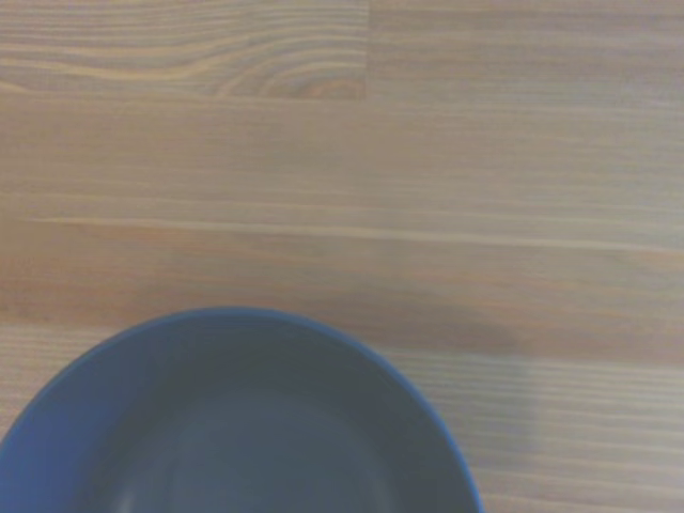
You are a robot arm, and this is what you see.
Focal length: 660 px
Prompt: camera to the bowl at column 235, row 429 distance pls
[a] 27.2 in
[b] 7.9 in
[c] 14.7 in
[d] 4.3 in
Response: b

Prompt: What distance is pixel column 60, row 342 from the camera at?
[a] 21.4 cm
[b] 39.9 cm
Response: a

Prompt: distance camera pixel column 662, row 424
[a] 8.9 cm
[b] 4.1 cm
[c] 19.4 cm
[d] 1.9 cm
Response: c

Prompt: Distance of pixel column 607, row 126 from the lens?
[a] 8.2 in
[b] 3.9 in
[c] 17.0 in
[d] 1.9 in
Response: a

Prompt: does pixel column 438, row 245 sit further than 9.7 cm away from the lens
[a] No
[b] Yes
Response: b

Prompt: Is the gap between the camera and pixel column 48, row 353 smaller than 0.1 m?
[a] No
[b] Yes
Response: a

